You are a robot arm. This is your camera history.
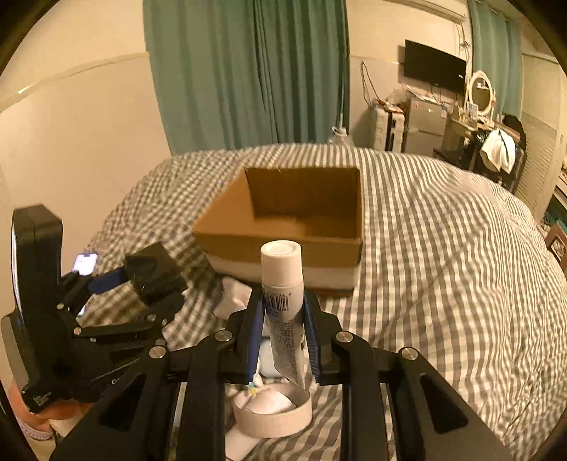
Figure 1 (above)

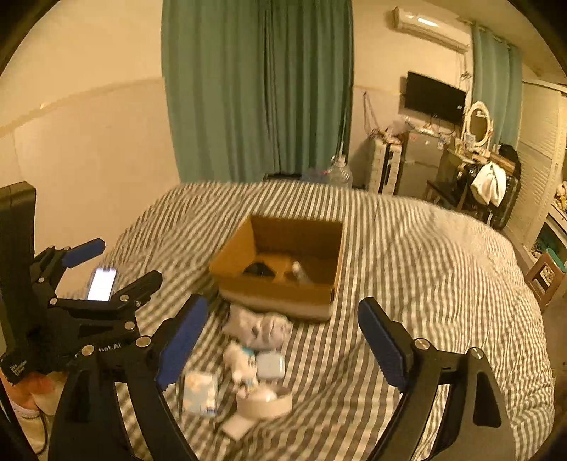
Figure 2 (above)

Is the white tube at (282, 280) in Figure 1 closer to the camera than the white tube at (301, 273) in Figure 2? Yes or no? Yes.
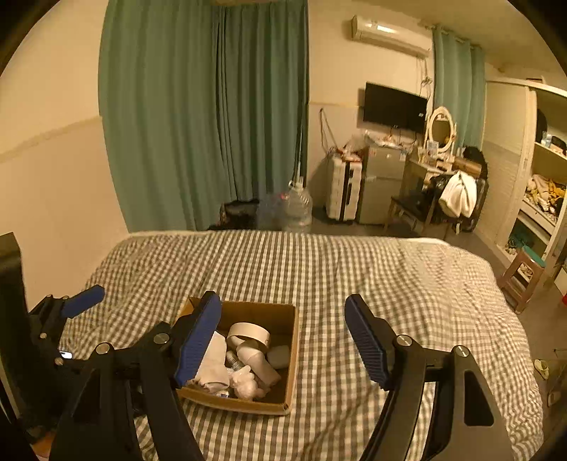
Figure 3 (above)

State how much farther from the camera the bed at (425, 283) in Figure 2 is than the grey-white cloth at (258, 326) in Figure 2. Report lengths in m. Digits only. 0.059
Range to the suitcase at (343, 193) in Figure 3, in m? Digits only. 1.970
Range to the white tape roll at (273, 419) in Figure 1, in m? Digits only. 0.145
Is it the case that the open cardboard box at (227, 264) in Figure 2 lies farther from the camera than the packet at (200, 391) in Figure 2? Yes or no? Yes.
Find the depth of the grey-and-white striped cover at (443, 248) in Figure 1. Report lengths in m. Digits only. 0.292
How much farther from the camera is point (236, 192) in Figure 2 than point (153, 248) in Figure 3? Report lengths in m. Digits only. 0.128
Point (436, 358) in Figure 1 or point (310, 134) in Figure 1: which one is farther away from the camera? point (310, 134) in Figure 1
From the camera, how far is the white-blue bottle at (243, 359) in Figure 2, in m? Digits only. 0.292
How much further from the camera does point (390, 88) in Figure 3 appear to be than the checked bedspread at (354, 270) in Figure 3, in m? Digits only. 1.092
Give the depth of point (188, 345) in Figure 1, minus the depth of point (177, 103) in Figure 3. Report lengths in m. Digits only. -0.956
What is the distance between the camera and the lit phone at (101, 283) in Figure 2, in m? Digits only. 0.420
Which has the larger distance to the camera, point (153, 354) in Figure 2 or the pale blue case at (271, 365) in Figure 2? pale blue case at (271, 365) in Figure 2
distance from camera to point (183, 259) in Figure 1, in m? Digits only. 0.338
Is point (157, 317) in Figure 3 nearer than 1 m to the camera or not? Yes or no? Yes.
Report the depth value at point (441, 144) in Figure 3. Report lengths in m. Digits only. 1.859
